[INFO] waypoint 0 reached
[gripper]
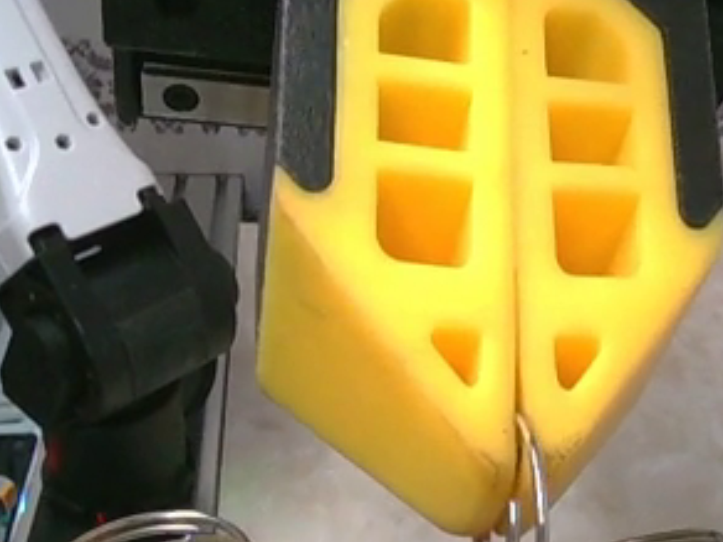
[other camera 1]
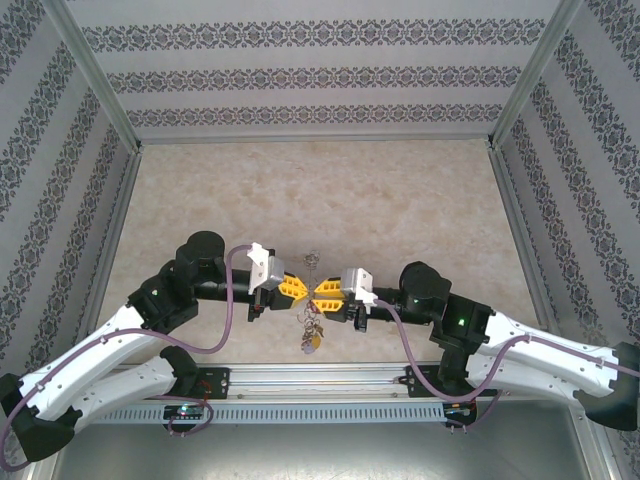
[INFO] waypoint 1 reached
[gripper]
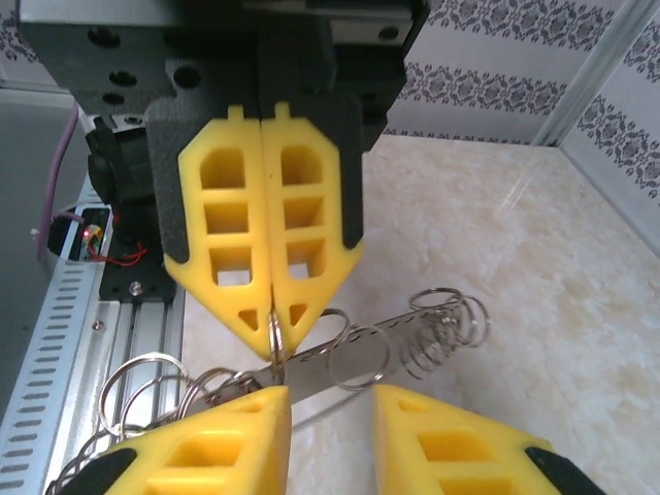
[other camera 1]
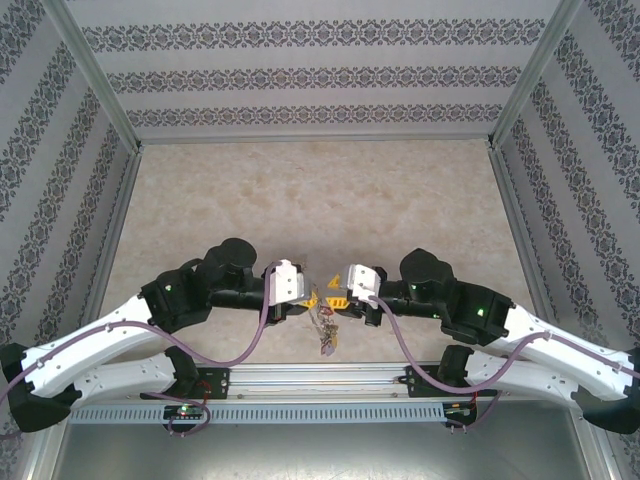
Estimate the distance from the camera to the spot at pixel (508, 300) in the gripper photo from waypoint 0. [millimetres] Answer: About 97 millimeters from the camera.
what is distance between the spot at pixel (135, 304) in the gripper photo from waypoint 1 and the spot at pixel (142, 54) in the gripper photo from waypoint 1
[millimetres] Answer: It comes to 356 millimeters.
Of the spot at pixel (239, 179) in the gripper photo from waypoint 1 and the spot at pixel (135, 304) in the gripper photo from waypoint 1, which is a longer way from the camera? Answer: The spot at pixel (135, 304) in the gripper photo from waypoint 1 lies farther out.
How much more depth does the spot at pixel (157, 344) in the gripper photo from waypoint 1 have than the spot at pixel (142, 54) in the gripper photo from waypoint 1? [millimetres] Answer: 282 millimeters farther.
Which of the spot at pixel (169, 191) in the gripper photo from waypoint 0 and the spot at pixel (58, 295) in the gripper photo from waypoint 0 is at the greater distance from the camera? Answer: My answer is the spot at pixel (169, 191) in the gripper photo from waypoint 0.
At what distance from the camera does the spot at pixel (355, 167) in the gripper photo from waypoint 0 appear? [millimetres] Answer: Around 99 millimeters.
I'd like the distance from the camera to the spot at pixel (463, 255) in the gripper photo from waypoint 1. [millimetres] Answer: It's 550 millimeters away.
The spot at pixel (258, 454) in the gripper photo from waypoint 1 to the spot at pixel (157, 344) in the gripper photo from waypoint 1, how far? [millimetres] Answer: I'd say 356 millimeters.
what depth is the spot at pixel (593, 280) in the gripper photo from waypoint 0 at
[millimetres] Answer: Estimated at 99 millimeters.
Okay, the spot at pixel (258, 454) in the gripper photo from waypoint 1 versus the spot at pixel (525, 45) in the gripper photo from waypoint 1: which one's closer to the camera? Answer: Looks like the spot at pixel (258, 454) in the gripper photo from waypoint 1.
